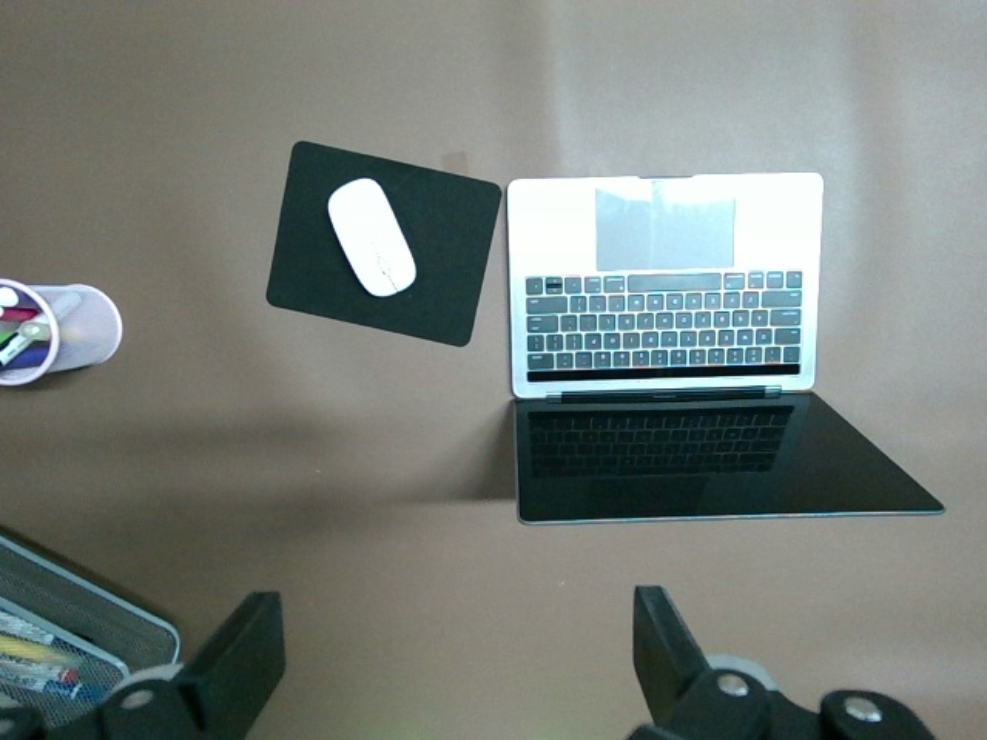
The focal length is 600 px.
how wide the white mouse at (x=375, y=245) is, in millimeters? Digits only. 56
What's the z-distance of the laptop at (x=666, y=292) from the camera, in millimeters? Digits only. 584
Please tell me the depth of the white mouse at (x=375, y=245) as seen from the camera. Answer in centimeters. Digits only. 56.8
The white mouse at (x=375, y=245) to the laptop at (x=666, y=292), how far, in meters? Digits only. 0.285
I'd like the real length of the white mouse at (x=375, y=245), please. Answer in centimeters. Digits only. 11.2
